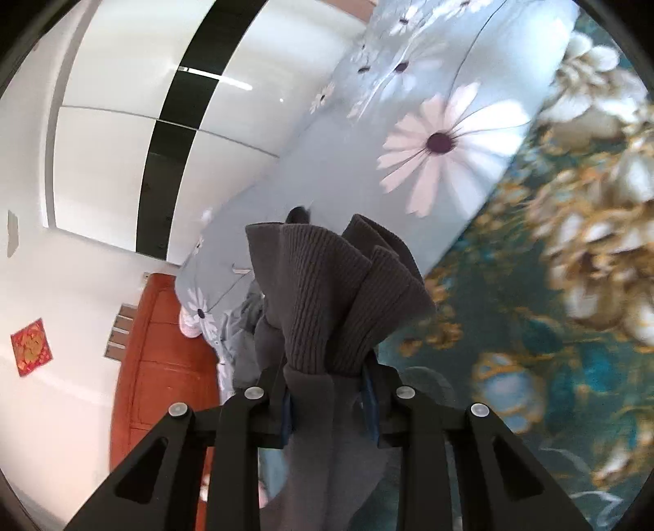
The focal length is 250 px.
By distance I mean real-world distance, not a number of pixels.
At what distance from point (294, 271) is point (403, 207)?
8.82 inches

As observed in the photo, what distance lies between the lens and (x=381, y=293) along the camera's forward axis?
0.101m

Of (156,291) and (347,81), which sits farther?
(156,291)

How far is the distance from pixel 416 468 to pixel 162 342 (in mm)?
1481

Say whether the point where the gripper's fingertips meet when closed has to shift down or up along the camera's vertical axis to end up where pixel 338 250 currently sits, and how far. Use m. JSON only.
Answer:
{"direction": "up", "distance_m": 0.047}

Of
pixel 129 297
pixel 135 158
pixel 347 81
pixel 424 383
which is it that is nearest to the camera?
pixel 424 383

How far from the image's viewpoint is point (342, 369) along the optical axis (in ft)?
0.330

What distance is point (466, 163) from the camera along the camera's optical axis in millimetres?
212

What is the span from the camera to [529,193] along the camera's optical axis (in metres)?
0.179

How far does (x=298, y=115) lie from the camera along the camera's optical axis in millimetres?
1210

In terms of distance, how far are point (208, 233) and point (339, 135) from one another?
2.645 feet

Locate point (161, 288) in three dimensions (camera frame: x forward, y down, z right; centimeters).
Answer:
(140.4, 6.6, -109.4)

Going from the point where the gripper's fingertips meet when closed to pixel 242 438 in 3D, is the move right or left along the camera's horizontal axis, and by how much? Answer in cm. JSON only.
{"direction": "left", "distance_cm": 2.5}

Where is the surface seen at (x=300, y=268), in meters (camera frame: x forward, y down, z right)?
(0.093, -0.004, -0.010)

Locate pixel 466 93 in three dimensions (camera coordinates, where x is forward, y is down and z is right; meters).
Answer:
(0.199, -0.213, 0.160)

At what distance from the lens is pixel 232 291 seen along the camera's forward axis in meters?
0.895

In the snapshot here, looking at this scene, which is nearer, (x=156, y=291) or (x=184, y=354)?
(x=184, y=354)

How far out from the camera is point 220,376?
3.065 feet

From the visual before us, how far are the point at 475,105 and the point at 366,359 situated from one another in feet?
0.914

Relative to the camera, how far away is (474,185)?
0.706ft

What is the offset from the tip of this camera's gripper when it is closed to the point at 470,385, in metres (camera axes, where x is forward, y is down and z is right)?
(0.063, 0.064, 0.132)

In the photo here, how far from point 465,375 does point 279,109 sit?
1.468 m

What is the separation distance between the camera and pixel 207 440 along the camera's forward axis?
0.063 meters

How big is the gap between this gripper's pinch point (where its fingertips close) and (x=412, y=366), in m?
0.174

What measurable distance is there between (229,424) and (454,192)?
0.265 m

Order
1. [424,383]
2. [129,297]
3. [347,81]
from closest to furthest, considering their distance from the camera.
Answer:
[424,383]
[347,81]
[129,297]

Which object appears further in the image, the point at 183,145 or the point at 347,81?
the point at 183,145
